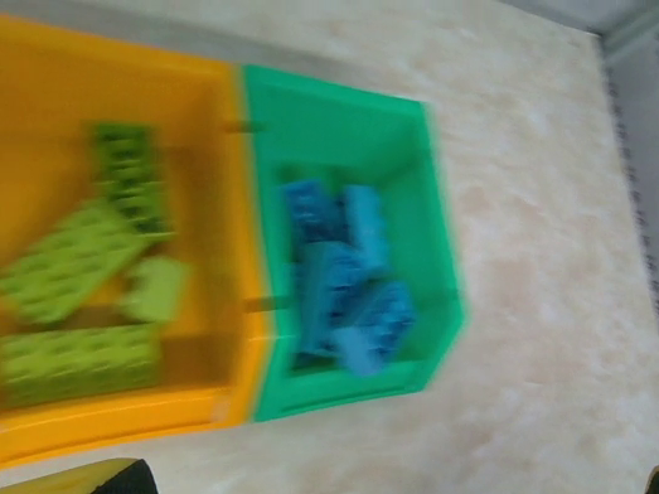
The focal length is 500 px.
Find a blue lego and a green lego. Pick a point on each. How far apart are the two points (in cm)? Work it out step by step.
Blue lego: at (367, 340), depth ≈ 27.5 cm
Green lego: at (159, 276), depth ≈ 25.2 cm
Gap in the image plane ≈ 11.0 cm
Depth gap = 27.5 − 25.2 = 2.3 cm
Distance = √(gap in the image plane² + depth gap²) = √(11.0² + 2.3²) = 11.2 cm
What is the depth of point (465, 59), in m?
0.46
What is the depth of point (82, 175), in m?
0.27
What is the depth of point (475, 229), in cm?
42.8
